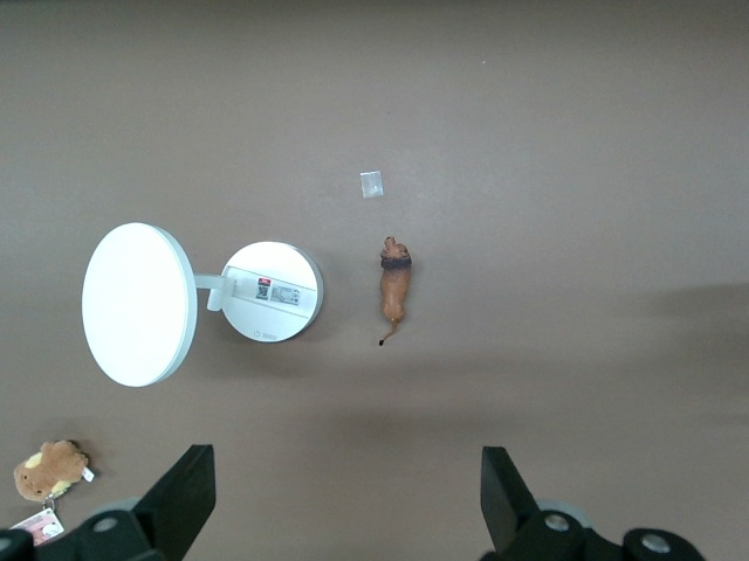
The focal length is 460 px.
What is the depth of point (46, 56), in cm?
56.2
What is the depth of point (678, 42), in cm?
51.4
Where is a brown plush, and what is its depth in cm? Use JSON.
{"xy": [50, 469], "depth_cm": 55.7}
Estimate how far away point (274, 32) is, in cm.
54.2
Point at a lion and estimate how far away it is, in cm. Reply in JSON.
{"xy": [396, 291], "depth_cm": 49.5}
